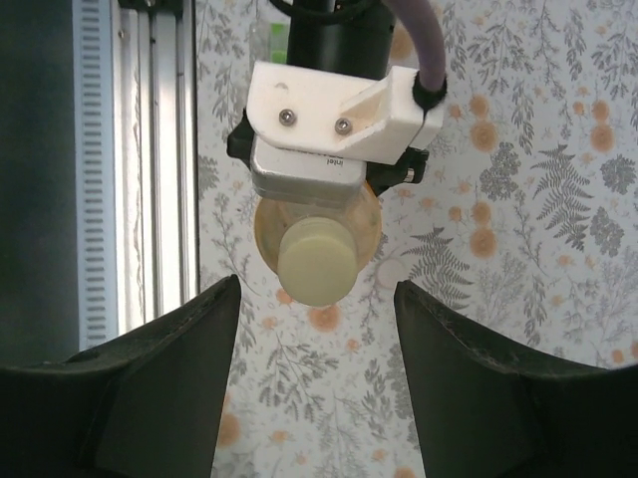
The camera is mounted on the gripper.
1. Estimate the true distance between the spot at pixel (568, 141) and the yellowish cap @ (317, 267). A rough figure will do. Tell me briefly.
About 58 centimeters apart.
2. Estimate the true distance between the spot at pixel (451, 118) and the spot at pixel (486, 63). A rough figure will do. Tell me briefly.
About 10 centimeters apart.
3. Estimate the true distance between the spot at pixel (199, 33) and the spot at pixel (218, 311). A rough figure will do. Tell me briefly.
About 46 centimeters apart.
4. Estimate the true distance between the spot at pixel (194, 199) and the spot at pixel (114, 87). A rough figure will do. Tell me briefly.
About 16 centimeters apart.
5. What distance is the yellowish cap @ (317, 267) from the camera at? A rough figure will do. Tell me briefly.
Estimated at 14 centimeters.
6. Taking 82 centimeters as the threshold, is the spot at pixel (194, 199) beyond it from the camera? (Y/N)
N
